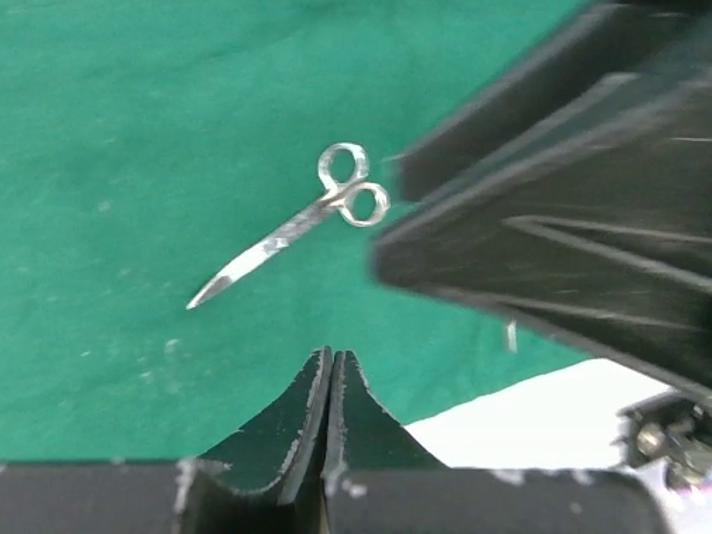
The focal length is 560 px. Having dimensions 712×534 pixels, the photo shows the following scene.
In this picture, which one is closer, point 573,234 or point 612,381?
point 573,234

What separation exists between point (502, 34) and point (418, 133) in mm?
84

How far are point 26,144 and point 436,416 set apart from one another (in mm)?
319

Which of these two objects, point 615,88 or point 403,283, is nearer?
point 615,88

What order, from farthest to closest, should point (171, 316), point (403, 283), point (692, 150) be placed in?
point (171, 316), point (403, 283), point (692, 150)

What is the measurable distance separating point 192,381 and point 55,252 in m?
0.107

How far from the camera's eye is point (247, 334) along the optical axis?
1.122ft

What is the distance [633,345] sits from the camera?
0.361ft

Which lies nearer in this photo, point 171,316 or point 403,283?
point 403,283

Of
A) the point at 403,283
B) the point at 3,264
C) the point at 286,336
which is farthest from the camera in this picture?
the point at 286,336

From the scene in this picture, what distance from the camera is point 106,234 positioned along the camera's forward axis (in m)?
0.299

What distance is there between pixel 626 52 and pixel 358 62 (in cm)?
22.2

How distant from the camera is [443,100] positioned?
35.4cm

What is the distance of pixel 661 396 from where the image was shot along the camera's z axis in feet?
1.695

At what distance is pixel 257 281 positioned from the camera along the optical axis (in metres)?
0.337

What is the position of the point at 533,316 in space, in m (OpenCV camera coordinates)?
(0.038, 0.011, 0.118)

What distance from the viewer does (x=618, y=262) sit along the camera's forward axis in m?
0.108

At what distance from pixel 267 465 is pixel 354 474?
0.044m

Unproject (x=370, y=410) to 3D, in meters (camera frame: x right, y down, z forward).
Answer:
(0.003, 0.026, 0.097)

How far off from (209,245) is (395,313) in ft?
0.437

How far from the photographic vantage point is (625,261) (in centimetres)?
10.7

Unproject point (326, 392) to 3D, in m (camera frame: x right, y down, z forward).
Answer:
(-0.006, 0.025, 0.108)

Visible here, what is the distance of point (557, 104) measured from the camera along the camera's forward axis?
0.138 metres
